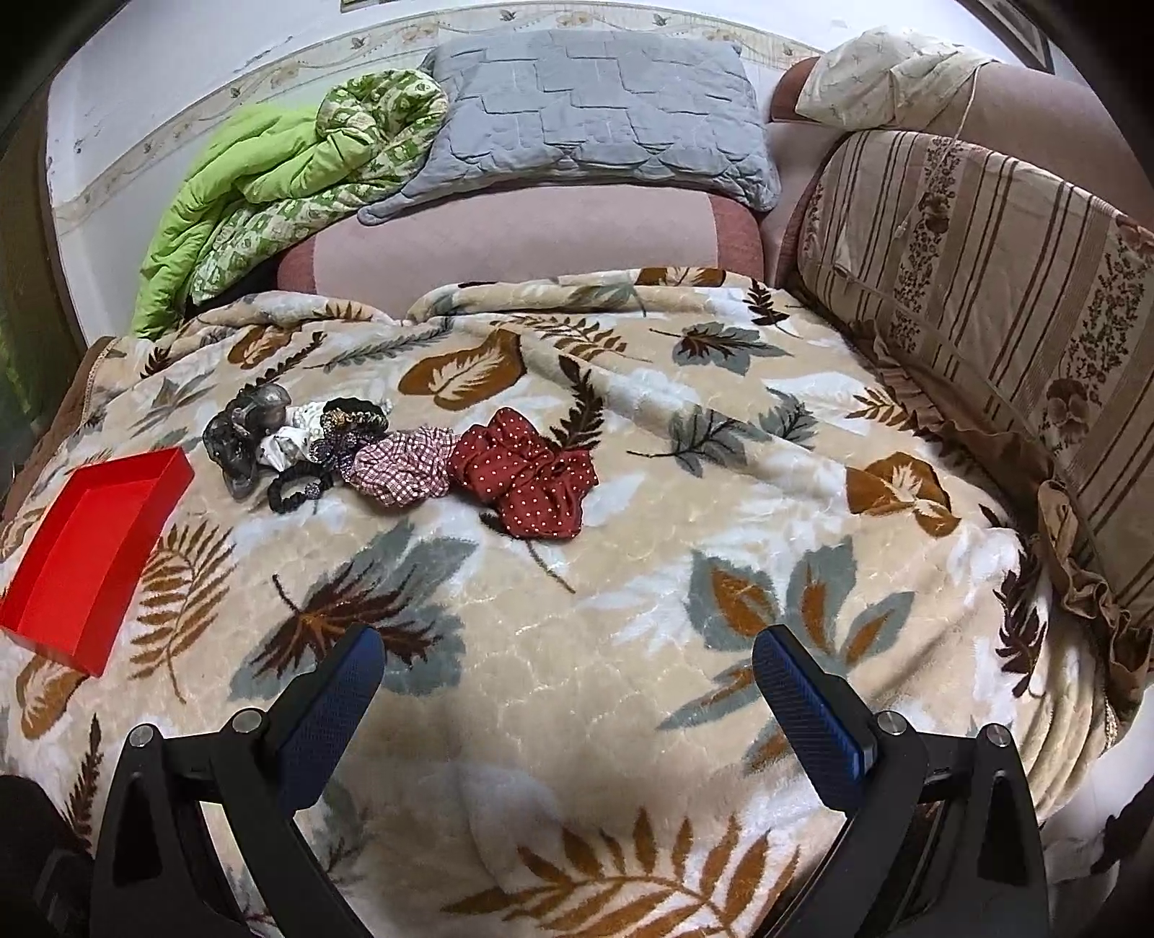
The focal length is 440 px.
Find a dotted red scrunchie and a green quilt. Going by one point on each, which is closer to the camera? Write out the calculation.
Dotted red scrunchie: at (534, 483), depth: about 27.0 cm
Green quilt: at (278, 174), depth: about 45.0 cm
Compare the depths: 27.0 < 45.0
Closer to the camera: dotted red scrunchie
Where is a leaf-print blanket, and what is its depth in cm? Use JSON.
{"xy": [570, 757], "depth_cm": 17.5}
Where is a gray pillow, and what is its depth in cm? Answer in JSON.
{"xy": [559, 118], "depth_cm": 47.8}
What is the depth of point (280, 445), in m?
0.309
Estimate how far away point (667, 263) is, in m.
0.589
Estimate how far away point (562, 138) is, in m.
0.487
